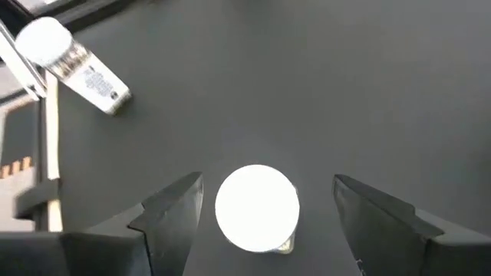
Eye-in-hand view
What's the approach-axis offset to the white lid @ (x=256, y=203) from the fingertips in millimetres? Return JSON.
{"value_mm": 16}
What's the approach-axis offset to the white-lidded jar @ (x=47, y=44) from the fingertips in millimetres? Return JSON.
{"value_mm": 150}
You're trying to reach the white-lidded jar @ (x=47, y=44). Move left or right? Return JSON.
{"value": "left"}
